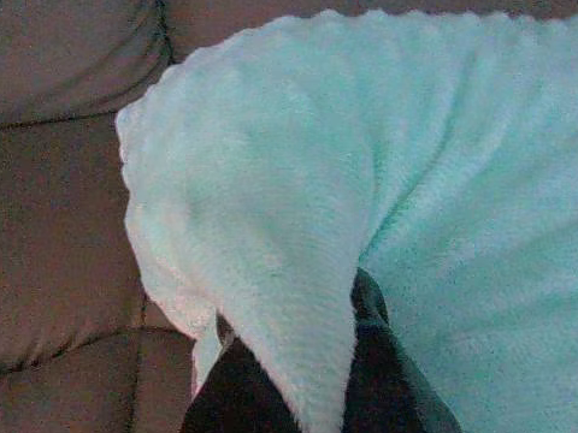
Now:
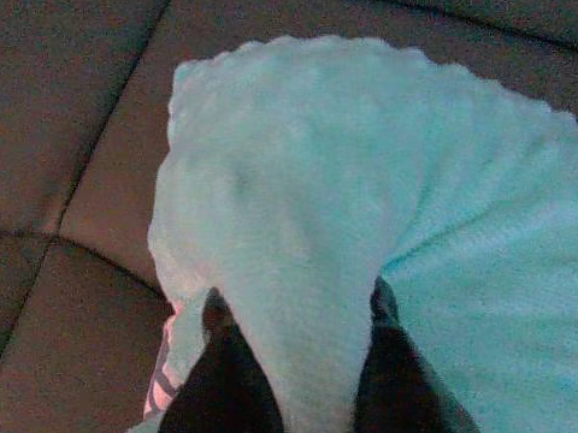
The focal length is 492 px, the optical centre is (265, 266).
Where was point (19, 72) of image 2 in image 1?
[83, 221]
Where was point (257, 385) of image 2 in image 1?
on the gripper
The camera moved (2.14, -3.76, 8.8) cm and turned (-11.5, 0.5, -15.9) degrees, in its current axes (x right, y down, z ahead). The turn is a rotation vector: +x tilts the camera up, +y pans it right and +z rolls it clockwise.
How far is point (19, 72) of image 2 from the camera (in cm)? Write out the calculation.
In image 1: (83, 221)
Lens distortion: small
Corrected for the turn = (83, 221) rotated by (11.5, -0.5, 15.9) degrees = (103, 67)
Shift in x = 103 − 19 = 84 px
Pixels from centre = 103 − 265 = -162 px
Depth = (focal length × move right − pixels from centre × move ahead) / shift = (492 × 2.14 − (-162) × 8.8) / 84 = (1052.88 − (-1425.6)) / 84 = 2478.48 / 84 = 29.5 cm
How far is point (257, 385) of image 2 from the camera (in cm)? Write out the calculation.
In image 1: it moves with the camera, so can't triangulate
Estimated depth ≈ 6.4 cm
